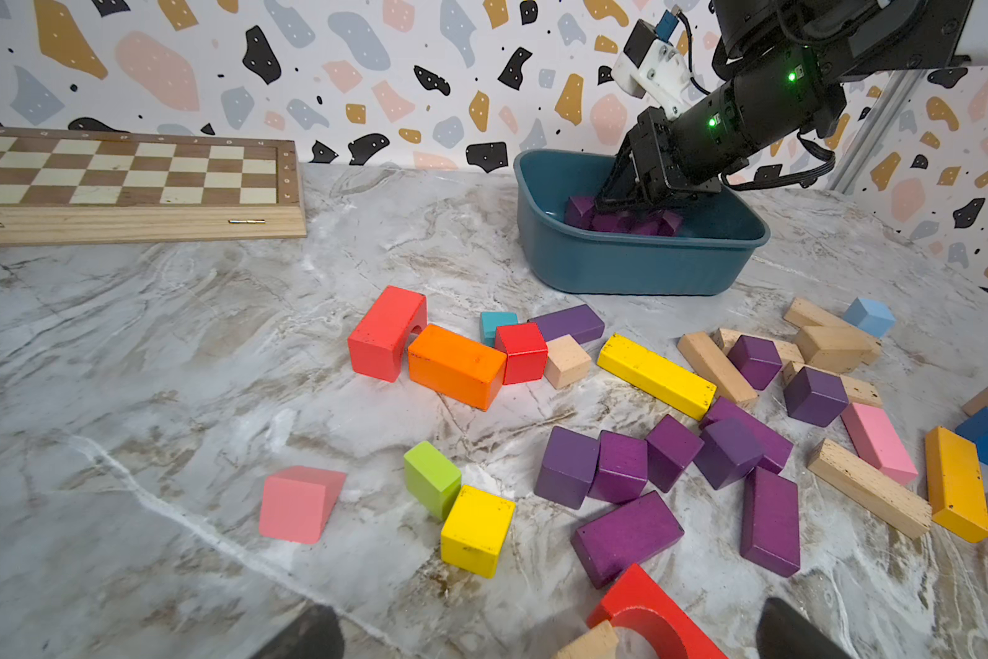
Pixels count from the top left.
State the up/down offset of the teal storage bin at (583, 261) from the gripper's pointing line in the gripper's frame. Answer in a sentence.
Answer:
In the wrist camera image, the vertical offset of the teal storage bin from the gripper's pointing line is 1.3 cm up.
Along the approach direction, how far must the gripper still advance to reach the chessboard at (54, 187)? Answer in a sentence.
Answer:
In the gripper's forward direction, the gap from the tips to the chessboard measures 25.5 cm.
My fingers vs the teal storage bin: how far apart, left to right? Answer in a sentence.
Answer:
With respect to the gripper tips, the lateral displacement of the teal storage bin is 2.9 cm to the right.
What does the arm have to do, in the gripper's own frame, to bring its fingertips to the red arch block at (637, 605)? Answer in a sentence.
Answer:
Measured from the fingertips in the gripper frame, the red arch block at (637, 605) lies 3.9 cm to the right, 8.1 cm down and 6.5 cm forward.
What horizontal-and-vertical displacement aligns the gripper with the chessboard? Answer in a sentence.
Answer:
The in-plane displacement between the gripper axis and the chessboard amounts to 34.3 cm to the left and 7.2 cm up.
